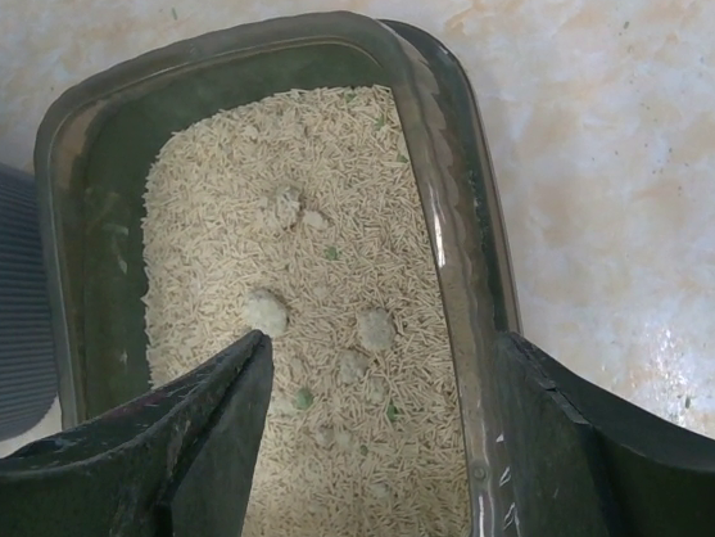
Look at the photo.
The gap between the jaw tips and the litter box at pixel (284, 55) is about 0.187 meters.
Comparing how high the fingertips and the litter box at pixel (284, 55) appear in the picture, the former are lower.
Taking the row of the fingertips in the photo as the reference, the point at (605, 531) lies below it.
